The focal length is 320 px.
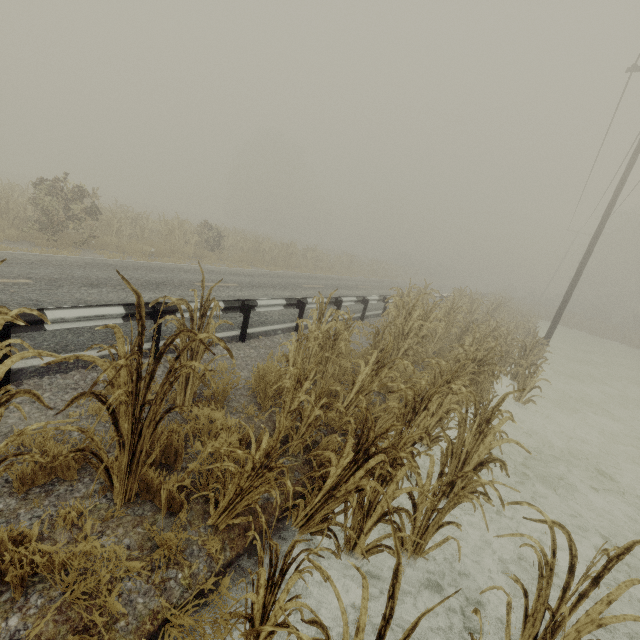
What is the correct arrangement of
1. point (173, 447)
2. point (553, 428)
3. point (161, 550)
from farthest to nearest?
1. point (553, 428)
2. point (173, 447)
3. point (161, 550)

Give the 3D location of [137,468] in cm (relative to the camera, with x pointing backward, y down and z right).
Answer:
(-283, 132, -162)

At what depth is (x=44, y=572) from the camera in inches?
82.4

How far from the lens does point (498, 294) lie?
3359cm

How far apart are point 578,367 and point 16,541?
23.1 metres

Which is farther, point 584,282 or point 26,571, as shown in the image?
point 584,282

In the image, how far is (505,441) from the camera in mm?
3910

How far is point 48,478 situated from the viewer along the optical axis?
2.92 m

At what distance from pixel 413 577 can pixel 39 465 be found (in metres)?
3.84

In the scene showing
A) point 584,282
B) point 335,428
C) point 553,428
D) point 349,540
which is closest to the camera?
point 349,540

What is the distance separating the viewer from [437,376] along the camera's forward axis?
19.0ft

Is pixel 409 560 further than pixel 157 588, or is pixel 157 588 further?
pixel 409 560

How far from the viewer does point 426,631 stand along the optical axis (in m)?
2.98

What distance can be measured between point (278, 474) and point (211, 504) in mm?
1167

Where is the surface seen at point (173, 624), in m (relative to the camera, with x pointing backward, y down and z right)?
(-2.30, 2.19, -1.06)

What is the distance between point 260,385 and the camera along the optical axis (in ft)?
16.1

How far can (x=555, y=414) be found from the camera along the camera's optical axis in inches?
371

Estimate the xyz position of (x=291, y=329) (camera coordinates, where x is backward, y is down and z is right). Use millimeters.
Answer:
(-8812, 262, -785)

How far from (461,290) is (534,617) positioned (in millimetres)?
15145

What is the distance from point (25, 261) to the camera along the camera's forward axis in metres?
8.36

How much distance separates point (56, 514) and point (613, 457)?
10611 millimetres
